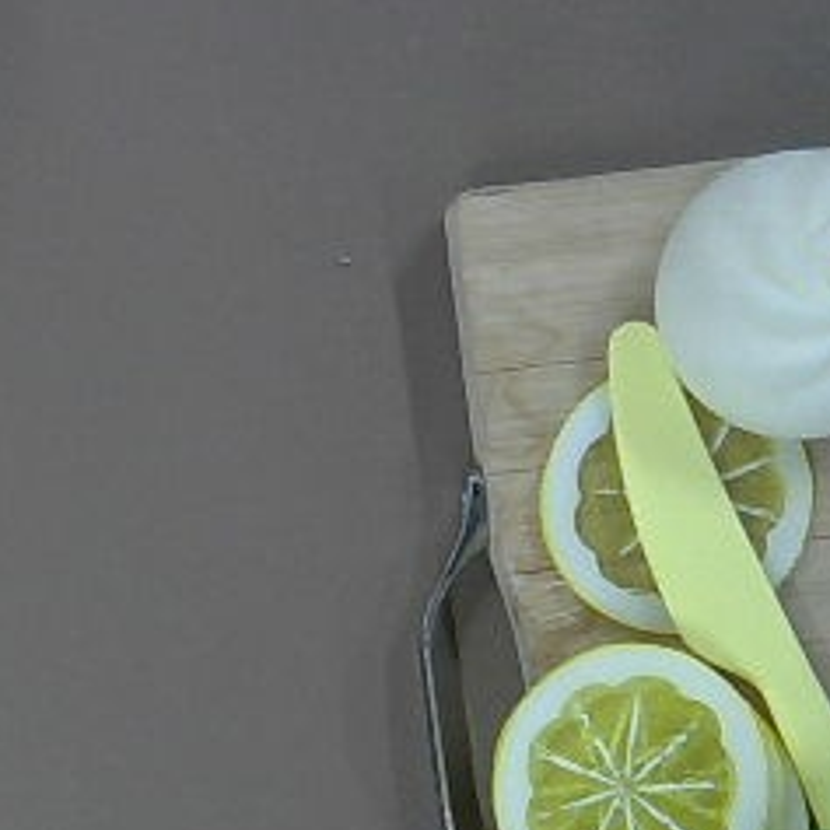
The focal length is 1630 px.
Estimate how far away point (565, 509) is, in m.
0.351
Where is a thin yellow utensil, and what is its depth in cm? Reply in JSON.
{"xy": [716, 593], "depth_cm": 34.6}
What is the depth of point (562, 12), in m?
0.376
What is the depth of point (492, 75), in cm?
37.5
